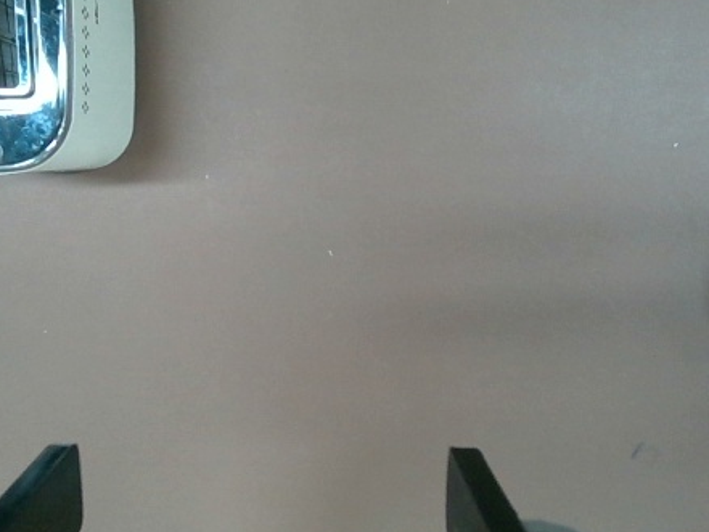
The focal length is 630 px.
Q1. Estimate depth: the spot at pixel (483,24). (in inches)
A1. 22.9 in

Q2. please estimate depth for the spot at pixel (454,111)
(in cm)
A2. 59.5 cm

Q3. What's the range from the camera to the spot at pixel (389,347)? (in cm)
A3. 63.1 cm

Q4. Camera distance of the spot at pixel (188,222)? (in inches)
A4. 23.5 in

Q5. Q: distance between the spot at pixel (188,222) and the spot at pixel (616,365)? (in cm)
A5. 44.9 cm

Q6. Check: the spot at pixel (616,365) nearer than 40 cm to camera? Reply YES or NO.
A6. NO

